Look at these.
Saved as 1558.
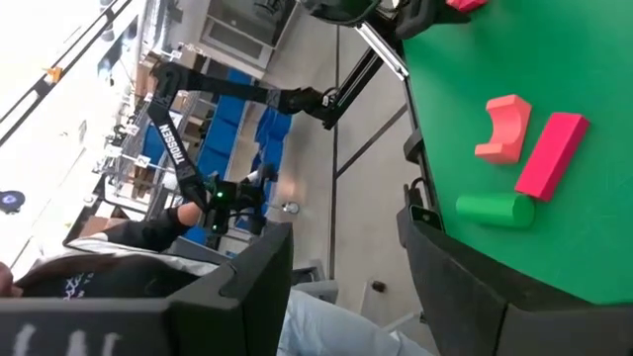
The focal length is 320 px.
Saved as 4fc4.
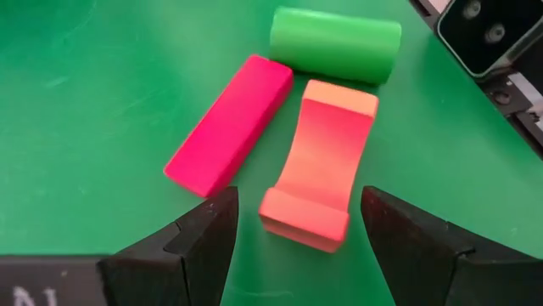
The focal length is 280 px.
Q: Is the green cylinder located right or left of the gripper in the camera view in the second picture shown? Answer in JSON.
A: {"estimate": "right"}
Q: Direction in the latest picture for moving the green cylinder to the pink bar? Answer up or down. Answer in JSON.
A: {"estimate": "down"}
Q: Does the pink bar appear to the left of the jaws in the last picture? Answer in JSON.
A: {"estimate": true}
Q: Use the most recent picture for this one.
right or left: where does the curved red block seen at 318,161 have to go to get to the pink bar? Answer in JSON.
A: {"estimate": "left"}
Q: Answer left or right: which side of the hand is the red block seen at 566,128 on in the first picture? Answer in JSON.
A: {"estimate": "right"}
